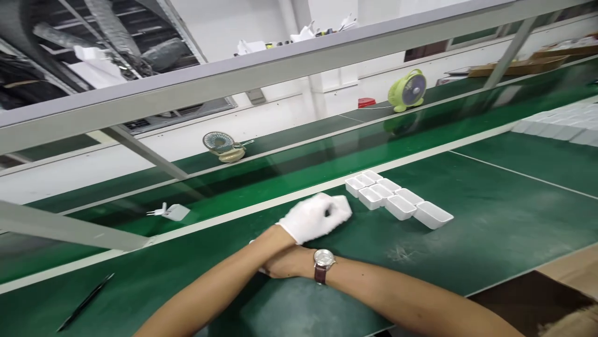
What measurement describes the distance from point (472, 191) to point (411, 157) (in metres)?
0.206

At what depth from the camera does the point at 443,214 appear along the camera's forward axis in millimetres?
305

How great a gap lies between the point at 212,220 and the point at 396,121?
131.0 cm

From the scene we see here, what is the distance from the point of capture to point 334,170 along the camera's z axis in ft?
1.903

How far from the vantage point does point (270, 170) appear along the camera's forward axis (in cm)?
94.2

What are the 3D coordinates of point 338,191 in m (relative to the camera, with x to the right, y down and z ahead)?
(0.123, 0.094, 0.485)

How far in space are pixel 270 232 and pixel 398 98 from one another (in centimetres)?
113.5

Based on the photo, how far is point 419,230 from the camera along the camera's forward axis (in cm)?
33.5

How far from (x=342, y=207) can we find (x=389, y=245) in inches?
5.67

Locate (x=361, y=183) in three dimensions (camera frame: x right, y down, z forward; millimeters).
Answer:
(182, 54, 445)

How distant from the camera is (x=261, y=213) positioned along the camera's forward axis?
47.1 centimetres

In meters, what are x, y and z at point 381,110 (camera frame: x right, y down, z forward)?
(0.680, -0.667, 1.242)

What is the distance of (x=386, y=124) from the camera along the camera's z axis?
42.36 inches

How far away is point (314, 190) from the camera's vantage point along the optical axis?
481mm

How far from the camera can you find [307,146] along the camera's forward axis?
2.121 meters

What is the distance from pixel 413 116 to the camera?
1.040 meters
